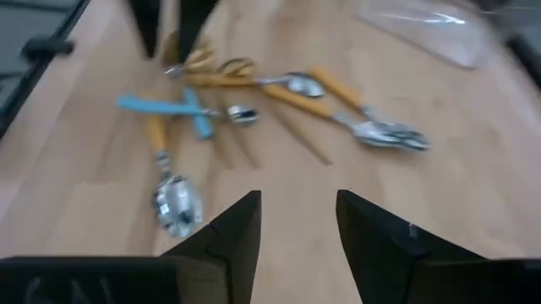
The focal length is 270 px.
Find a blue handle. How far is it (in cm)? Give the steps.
Position in the image: (150, 106)
Edge pixels: (117, 101), (207, 114)
Size in the image = sqrt((207 - 117)^2 + (114 - 101)^2) = 91 px
Actual size: about 9.6 cm
Distance = focal length * actual size / size in the image = 270 * 9.6 / 91 = 28.5 cm
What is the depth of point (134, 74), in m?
0.36
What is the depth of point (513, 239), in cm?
28.7
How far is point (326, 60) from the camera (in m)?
0.41
